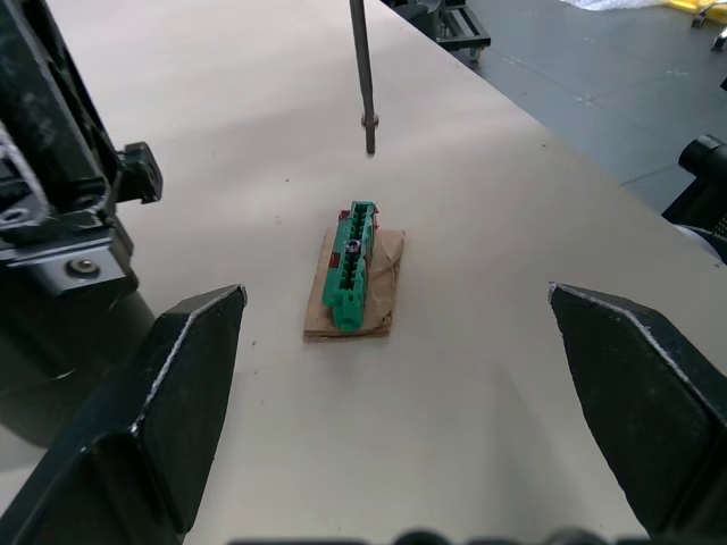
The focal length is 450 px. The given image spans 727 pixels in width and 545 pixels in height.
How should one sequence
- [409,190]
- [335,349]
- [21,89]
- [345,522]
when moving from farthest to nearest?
[409,190], [335,349], [345,522], [21,89]

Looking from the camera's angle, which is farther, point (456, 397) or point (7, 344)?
point (456, 397)

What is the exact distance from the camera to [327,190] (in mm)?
194

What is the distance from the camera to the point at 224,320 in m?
0.087

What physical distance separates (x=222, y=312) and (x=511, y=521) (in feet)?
0.258

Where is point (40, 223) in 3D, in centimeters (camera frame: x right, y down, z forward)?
(-5.8, -0.9, 7.8)

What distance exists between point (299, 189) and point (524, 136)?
0.112m

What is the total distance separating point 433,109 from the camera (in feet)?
0.792

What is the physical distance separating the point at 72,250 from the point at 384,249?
0.325ft

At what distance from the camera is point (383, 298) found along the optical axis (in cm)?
14.2

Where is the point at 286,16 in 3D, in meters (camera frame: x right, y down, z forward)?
(-0.064, -0.219, 0.375)

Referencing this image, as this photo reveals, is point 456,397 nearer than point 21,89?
No

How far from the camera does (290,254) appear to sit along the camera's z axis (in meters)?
0.168

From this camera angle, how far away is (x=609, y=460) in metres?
0.078

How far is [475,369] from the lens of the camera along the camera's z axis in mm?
126

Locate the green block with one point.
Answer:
[353,267]

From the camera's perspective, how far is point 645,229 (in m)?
0.161

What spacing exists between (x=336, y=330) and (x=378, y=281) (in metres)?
0.022
